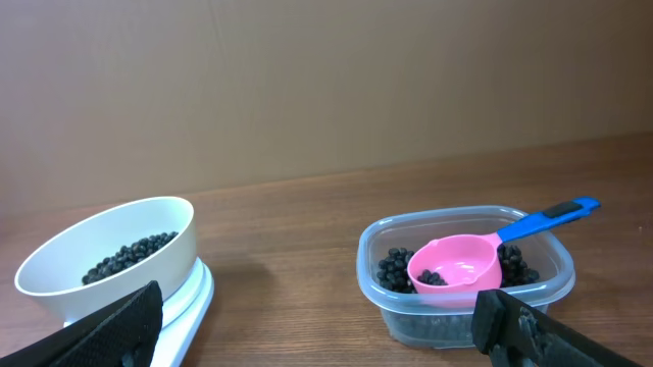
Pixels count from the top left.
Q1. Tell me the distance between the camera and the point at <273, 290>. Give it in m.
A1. 0.376

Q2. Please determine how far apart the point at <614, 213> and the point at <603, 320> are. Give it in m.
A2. 0.179

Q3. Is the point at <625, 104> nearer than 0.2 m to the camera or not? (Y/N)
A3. N.

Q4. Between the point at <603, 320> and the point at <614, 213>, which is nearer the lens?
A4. point at <603, 320>

